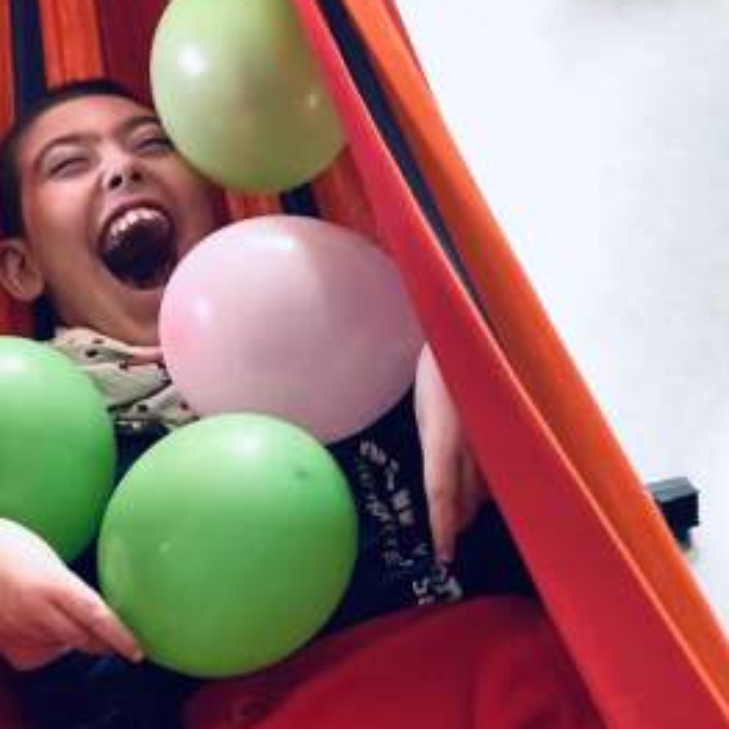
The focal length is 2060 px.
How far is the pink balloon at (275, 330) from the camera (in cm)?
140.0
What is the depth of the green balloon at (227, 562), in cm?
128.5
